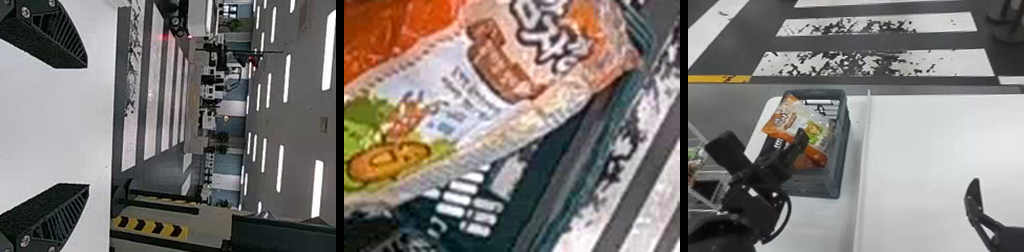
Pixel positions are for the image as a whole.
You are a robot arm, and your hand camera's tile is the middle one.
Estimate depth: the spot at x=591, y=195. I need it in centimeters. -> The spot at x=591, y=195 sits 256.1 centimeters from the camera.
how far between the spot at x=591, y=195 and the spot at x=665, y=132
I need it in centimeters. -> The distance of the spot at x=591, y=195 from the spot at x=665, y=132 is about 57.8 centimeters.
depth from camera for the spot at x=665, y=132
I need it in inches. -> The spot at x=665, y=132 has a depth from the camera of 112.1 inches.
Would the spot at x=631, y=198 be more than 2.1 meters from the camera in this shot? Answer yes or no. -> Yes.
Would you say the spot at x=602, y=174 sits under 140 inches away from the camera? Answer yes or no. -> Yes.
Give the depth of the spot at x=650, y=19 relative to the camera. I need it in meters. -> The camera is separated from the spot at x=650, y=19 by 2.209 meters.
